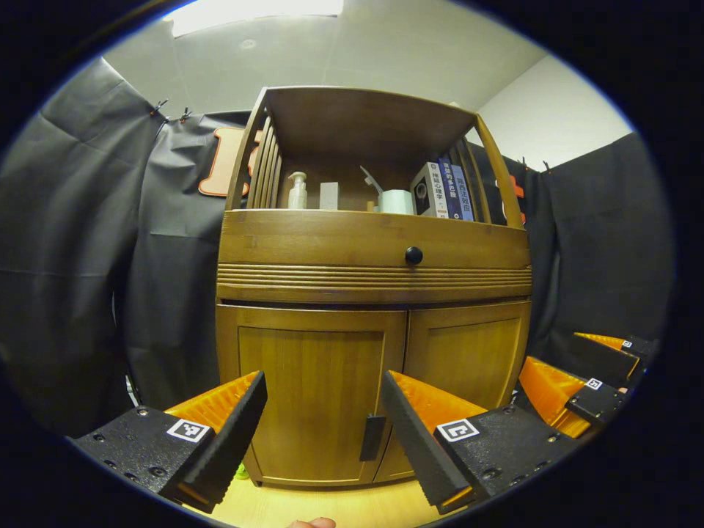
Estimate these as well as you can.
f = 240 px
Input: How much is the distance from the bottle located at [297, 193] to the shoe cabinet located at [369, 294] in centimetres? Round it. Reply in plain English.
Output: Just about 40 cm.
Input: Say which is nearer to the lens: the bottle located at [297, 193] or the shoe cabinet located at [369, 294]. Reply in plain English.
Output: The nearer one is the shoe cabinet.
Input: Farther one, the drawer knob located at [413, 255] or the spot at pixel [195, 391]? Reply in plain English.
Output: The spot at pixel [195, 391] is more distant.
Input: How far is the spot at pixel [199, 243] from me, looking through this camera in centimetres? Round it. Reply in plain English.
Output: Close to 56 cm.
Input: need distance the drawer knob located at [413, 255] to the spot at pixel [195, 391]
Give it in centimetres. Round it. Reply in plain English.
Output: Close to 72 cm.
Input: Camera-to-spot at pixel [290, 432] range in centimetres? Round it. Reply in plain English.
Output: Roughly 27 cm.
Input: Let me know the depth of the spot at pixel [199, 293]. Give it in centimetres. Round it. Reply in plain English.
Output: Close to 55 cm.
